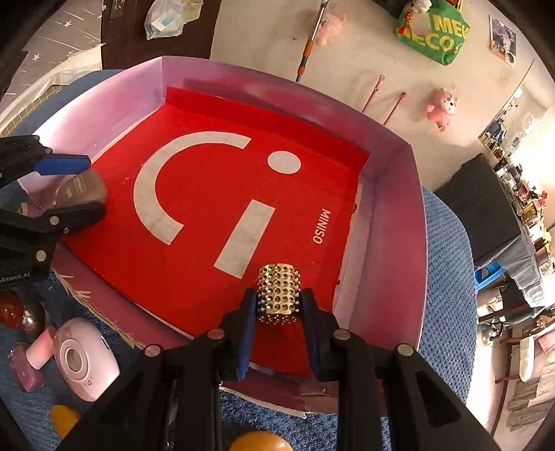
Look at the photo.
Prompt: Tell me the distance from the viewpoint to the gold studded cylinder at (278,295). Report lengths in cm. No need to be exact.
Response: 11cm

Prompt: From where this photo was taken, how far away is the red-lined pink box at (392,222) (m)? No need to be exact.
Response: 0.15m

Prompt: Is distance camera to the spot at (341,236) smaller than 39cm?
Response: yes

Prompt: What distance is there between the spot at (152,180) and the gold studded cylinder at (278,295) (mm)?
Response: 143mm

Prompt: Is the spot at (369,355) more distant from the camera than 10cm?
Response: no

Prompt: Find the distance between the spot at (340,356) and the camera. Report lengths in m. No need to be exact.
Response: 0.07m

